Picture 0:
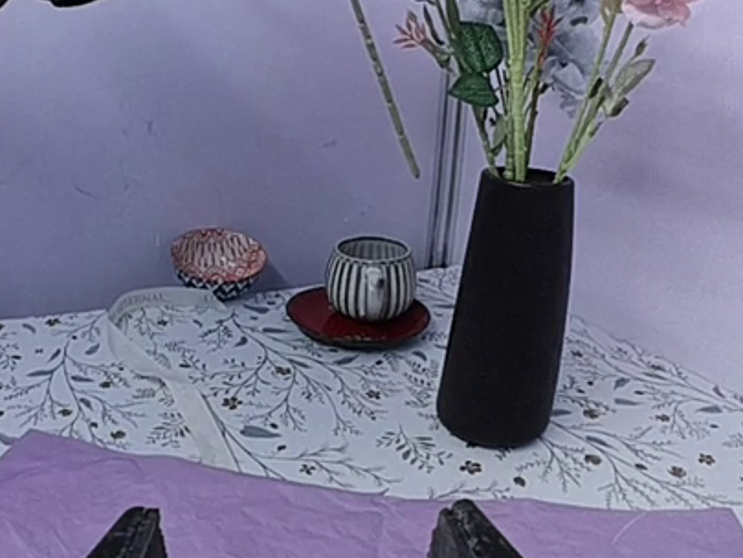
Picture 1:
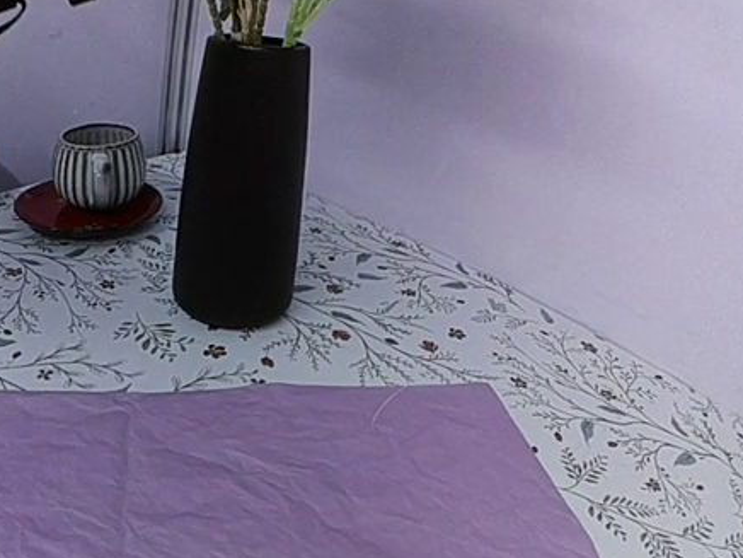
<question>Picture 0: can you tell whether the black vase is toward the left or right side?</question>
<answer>right</answer>
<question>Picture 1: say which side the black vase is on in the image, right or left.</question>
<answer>left</answer>
